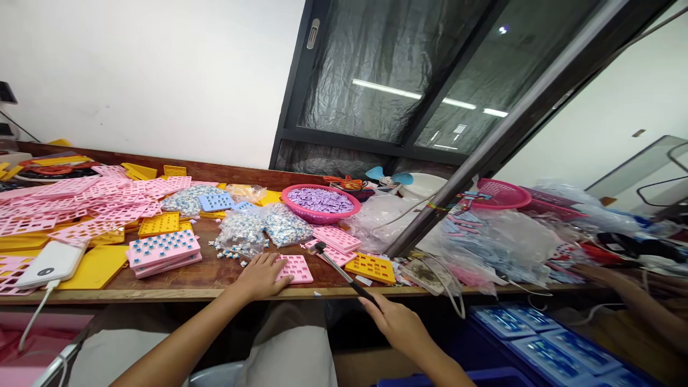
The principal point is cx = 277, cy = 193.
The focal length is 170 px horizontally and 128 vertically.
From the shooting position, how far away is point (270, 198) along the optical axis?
85.5 cm

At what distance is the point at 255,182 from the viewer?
0.965 metres

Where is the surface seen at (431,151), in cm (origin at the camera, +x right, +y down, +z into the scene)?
(94.5, -34.5, 104.8)

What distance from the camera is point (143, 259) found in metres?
0.383

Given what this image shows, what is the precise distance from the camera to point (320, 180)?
99.3cm

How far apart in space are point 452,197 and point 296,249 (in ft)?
1.582

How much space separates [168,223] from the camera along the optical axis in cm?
58.5

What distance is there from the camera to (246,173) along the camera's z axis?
91.5cm

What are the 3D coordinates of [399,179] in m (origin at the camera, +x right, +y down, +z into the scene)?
(0.641, -0.102, 0.899)

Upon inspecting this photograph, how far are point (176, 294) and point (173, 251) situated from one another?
0.117 m

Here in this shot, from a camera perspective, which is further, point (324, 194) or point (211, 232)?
point (324, 194)

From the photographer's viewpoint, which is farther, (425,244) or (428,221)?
(425,244)

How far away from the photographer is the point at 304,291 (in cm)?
41.7

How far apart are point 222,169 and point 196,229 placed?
1.469ft

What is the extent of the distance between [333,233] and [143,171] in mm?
938

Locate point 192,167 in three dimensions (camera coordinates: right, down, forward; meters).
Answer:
(-0.456, -0.192, 0.908)

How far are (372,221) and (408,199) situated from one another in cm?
49.8

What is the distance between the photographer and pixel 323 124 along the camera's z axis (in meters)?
0.949

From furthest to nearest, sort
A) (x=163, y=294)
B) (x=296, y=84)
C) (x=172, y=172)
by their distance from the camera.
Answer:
(x=172, y=172), (x=296, y=84), (x=163, y=294)

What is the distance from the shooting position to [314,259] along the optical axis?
0.541 meters

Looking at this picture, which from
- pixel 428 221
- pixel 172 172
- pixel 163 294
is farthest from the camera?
pixel 172 172

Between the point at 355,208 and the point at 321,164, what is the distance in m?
0.474

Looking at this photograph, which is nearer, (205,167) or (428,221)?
(428,221)
